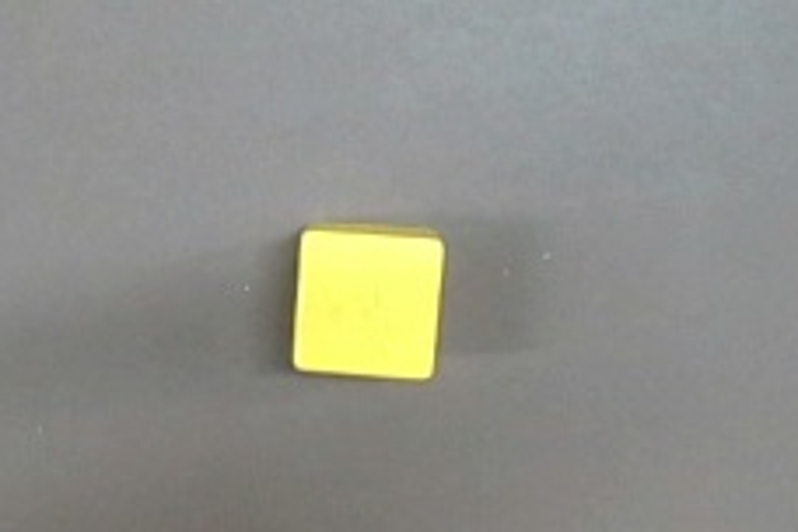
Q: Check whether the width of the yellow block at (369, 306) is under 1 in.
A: no
